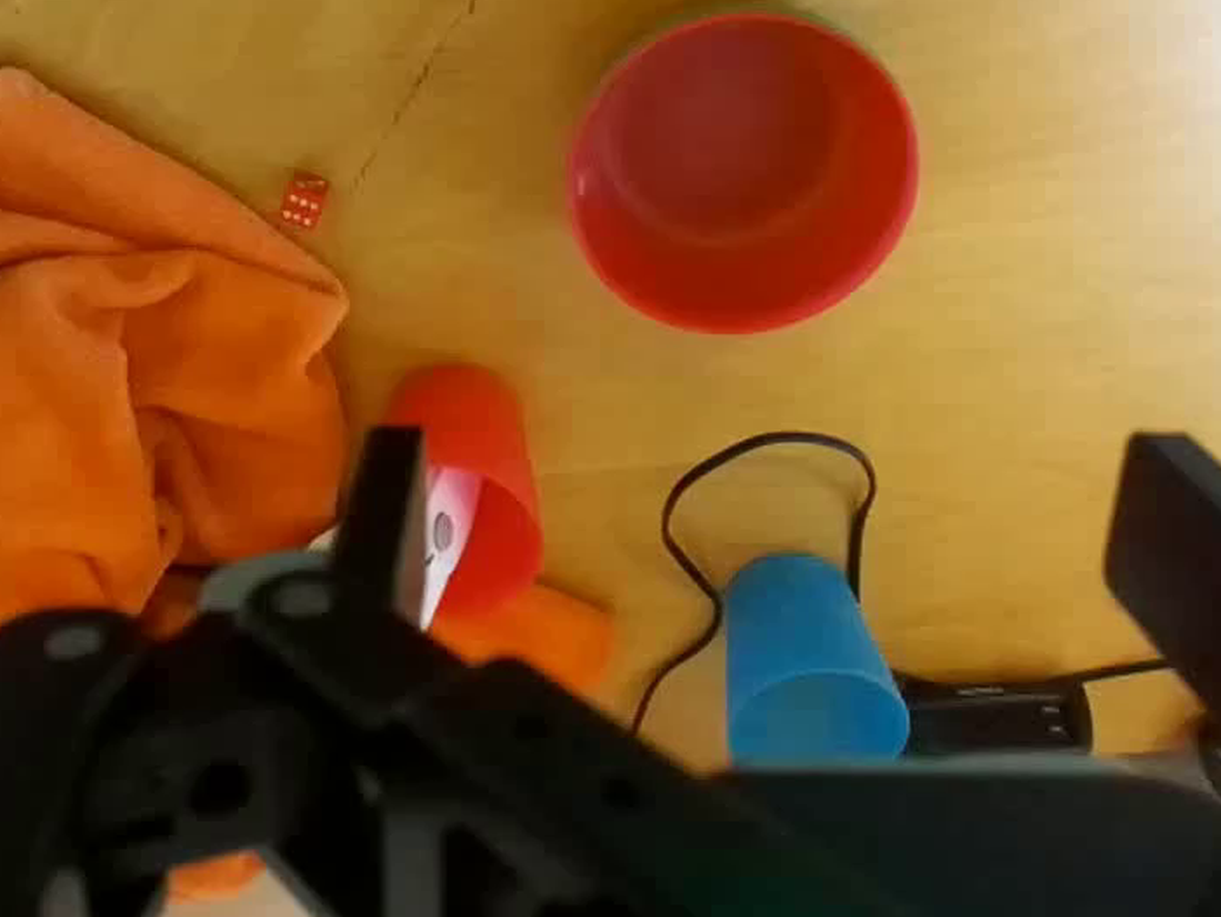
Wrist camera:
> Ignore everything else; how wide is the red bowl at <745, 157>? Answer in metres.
0.120 m
